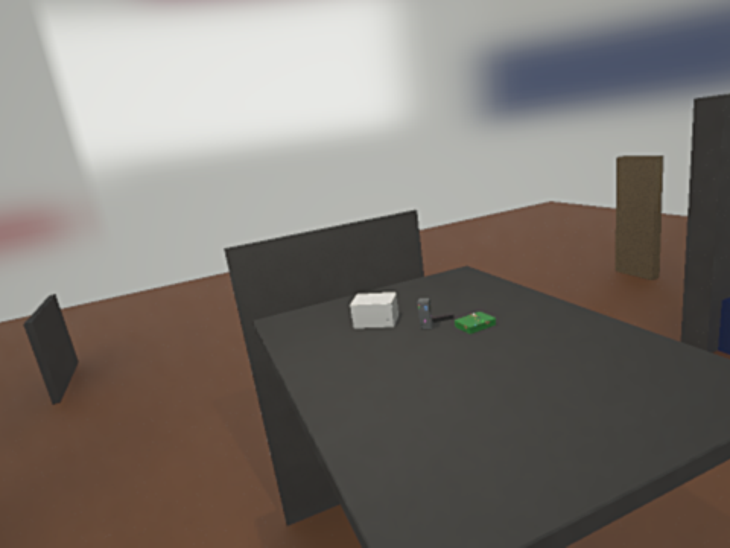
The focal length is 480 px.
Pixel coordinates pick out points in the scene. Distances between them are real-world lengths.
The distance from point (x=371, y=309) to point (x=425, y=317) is 5 in.
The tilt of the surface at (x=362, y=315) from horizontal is 90 deg.
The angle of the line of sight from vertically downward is 74 deg.
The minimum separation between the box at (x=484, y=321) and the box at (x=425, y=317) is 2 in.
